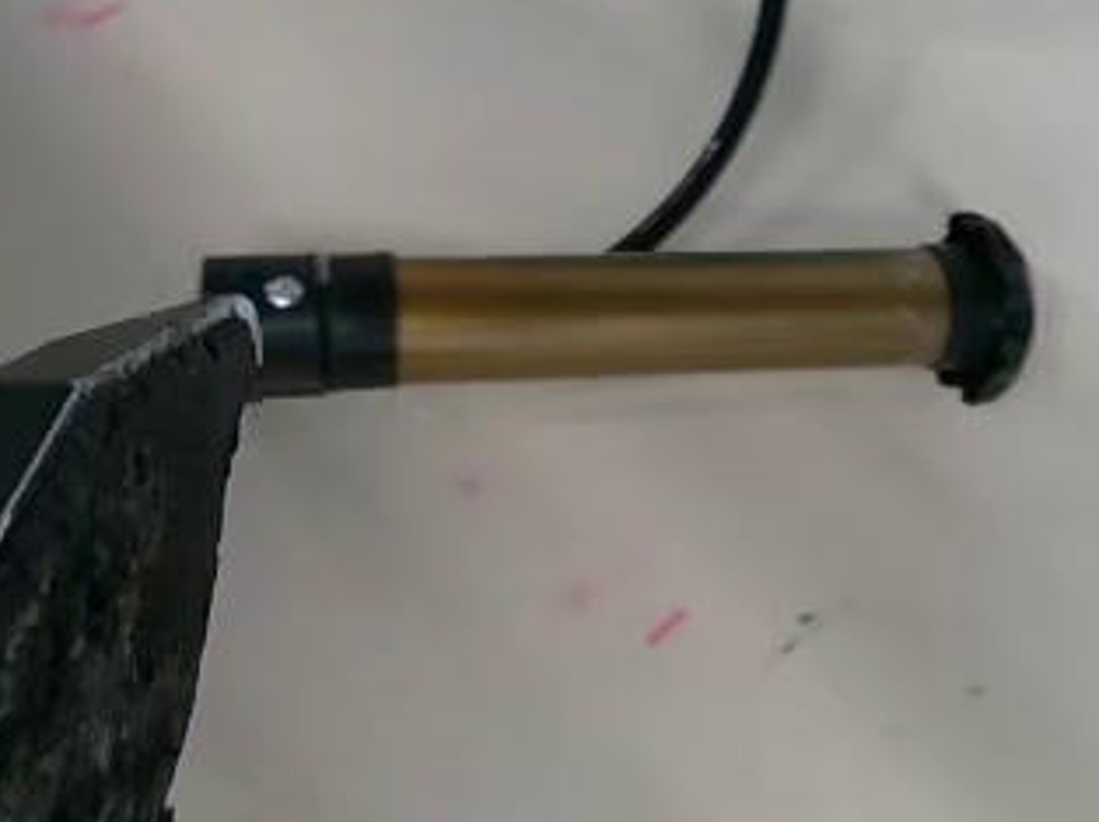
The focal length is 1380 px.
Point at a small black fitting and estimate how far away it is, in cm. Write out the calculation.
Pixel: (992, 288)
Opposite edges: (980, 217), (990, 398)
Apparent span = √((990 - 980)² + (398 - 217)²) = 181 px
True span ≈ 4.5 cm
Distance = focal length · true span / apparent span = 1380 · 4.5 / 181 = 34.3 cm
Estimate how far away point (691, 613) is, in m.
0.31
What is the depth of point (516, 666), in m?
0.30
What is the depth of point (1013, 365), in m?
0.33
